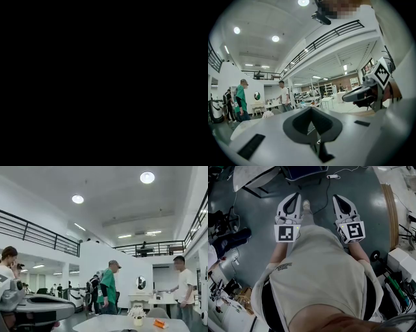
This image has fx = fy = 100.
depth from camera for the white table at (120,325)
[m] Answer: 0.90
Tell me how far into the scene the surface at (152,287) sits, measured from the camera. [m] Answer: 3.66
Along the viewing direction, how far away is the surface at (113,318) (m)? Answer: 1.15
Estimate depth: the surface at (150,213). [m] Answer: 6.55
For this image, determine the depth of the surface at (141,226). [m] Answer: 7.81
Which one is more distant from the lens: the surface at (83,315) or the surface at (68,261)? Answer: surface at (68,261)
Say how far the white table at (120,325) is from the surface at (150,213). [m] Answer: 7.11
